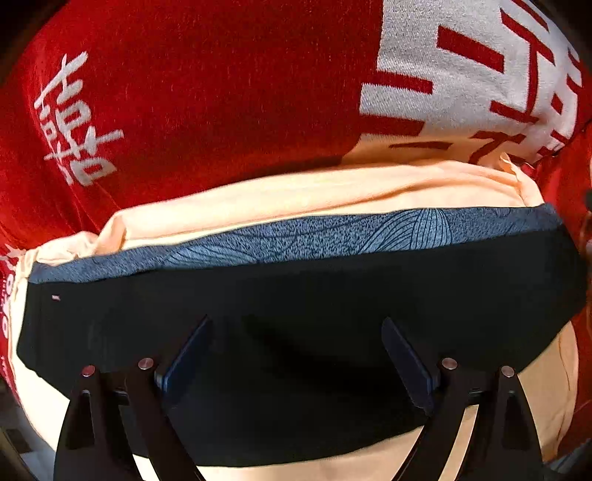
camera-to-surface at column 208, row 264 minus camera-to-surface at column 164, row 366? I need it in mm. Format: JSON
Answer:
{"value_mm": 119}
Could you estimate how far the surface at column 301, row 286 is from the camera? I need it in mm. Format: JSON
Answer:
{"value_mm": 182}
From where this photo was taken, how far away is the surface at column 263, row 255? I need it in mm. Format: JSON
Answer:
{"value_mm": 190}
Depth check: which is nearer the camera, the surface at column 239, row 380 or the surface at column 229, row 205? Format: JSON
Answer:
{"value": "surface at column 239, row 380"}
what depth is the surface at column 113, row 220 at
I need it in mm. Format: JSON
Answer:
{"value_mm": 191}
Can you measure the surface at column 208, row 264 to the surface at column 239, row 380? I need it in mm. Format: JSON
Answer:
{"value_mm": 103}
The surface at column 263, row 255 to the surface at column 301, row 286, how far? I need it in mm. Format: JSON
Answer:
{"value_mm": 40}
